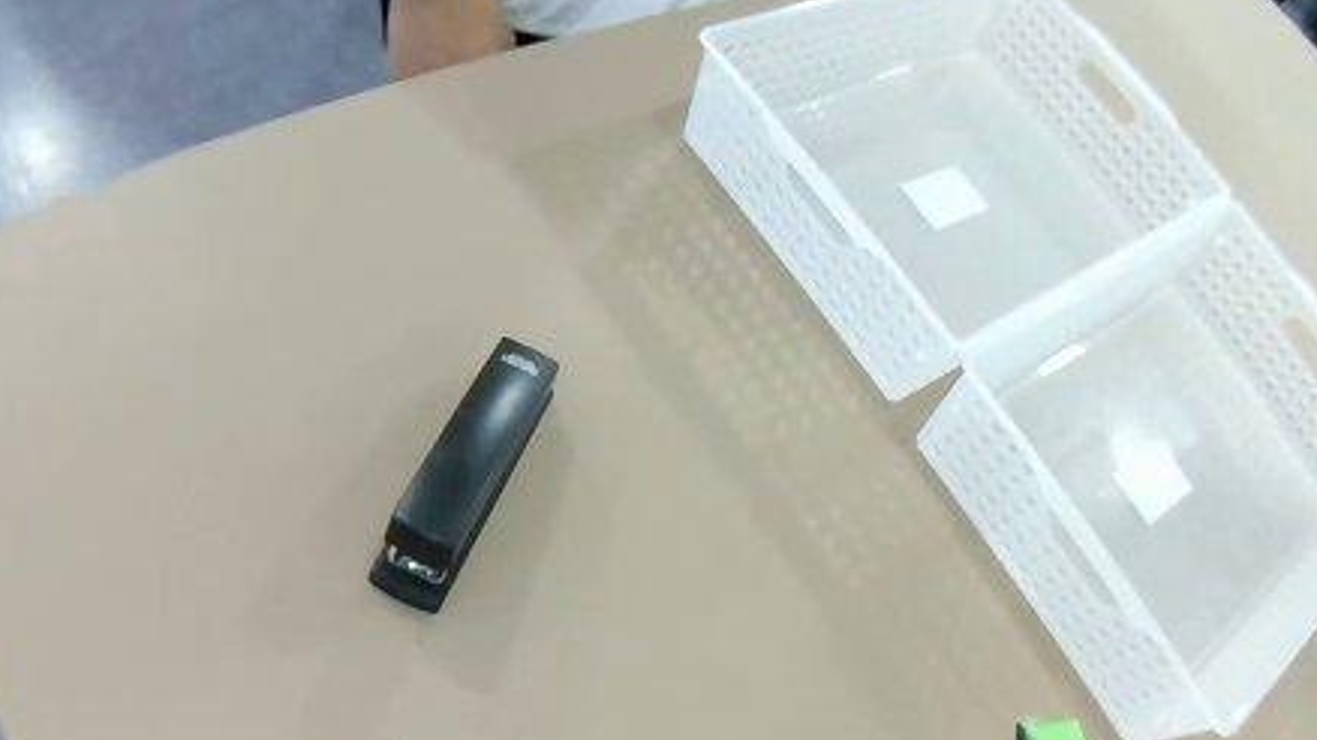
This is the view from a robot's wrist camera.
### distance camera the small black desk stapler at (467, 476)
41.9 cm.

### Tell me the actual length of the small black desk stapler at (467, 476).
12.0 cm.

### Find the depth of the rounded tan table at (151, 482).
44.0 cm.

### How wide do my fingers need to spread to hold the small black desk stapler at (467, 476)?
3.2 cm.

